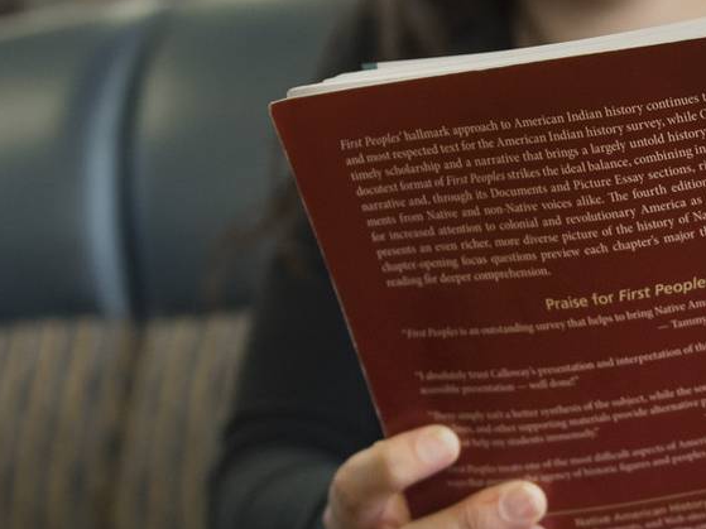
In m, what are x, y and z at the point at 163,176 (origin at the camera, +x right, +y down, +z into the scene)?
(-0.22, -0.11, 1.93)

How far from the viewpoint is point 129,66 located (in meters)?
2.03

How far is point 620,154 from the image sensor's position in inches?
23.9

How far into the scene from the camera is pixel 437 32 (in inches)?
50.3

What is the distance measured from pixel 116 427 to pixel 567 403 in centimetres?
132

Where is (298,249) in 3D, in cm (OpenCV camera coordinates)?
(-4, -1, 121)

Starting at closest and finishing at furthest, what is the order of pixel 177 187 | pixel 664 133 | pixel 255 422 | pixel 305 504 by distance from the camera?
pixel 664 133 → pixel 305 504 → pixel 255 422 → pixel 177 187

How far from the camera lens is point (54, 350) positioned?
197 cm

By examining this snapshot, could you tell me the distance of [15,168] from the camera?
6.58ft

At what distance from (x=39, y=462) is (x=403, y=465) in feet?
4.43

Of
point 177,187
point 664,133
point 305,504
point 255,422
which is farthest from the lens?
point 177,187

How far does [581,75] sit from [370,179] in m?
0.10

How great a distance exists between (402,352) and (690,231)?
0.46 ft

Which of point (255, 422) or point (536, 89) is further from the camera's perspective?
point (255, 422)

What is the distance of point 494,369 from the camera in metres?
0.66

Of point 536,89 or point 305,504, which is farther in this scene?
point 305,504

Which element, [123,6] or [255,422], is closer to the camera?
[255,422]

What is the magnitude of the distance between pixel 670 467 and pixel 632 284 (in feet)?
0.30

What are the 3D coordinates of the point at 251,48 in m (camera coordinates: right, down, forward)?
(-0.12, -0.26, 1.91)

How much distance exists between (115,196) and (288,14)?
0.31 metres

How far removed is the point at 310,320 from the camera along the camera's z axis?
1183mm

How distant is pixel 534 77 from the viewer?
598 mm

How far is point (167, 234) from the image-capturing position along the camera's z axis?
193cm
